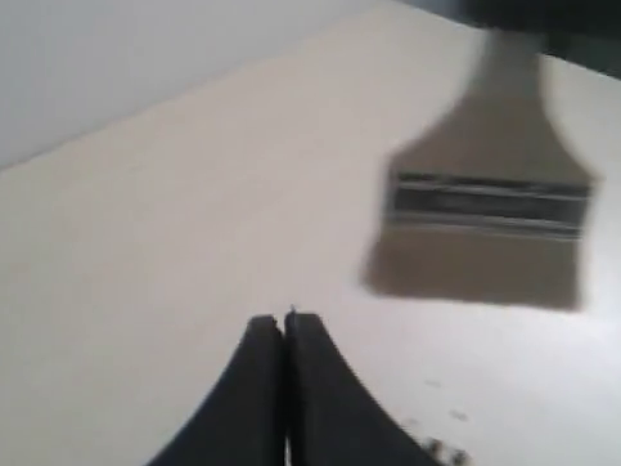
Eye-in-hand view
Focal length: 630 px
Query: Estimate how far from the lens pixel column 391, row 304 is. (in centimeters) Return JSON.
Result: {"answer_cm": 42.7}
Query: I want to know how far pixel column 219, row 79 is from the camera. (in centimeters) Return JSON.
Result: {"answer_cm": 61.8}
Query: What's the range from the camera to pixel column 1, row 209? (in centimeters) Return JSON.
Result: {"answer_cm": 42.0}
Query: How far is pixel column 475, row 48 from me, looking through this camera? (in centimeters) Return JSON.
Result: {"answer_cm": 85.4}
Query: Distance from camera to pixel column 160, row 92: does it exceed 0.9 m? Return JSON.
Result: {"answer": false}
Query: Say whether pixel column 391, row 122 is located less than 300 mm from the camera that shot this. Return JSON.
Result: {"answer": false}
